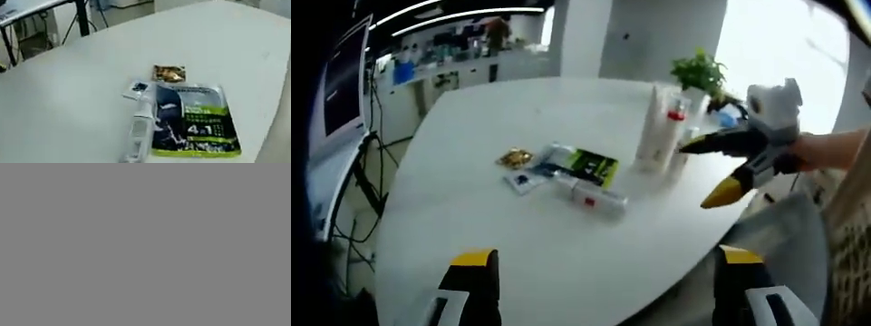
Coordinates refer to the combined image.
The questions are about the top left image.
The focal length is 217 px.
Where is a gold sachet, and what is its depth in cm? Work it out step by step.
Location: (165, 73)
Endpoints: (152, 73), (185, 75)
Size in the image = sqrt((185 - 152)^2 + (75 - 73)^2) = 33 px
Physical size ≈ 6.3 cm
Depth = focal length * physical size / size in the image = 217 * 6.3 / 33 = 41.4 cm
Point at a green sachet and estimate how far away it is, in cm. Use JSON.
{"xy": [195, 120], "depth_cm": 30.0}
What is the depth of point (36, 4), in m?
0.503
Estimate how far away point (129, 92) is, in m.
0.368
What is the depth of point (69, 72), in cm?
44.3
